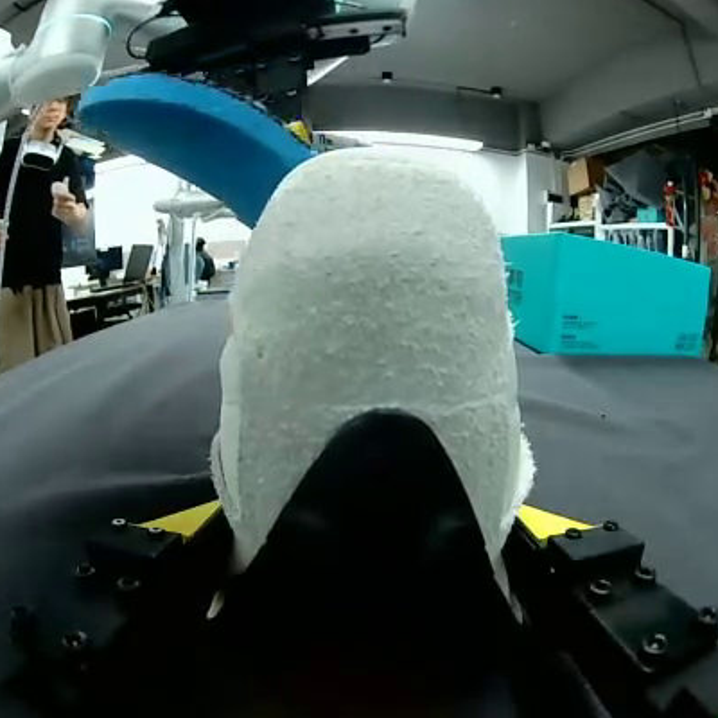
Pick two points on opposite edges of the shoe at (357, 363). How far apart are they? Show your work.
Actual size ≈ 6.4 cm
Edge pixels: (221, 356), (516, 372)
Size in the image = √((516 − 221)² + (372 − 356)²) = 295 px
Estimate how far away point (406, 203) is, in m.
0.072
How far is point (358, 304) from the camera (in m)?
0.070
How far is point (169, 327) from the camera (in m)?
0.545
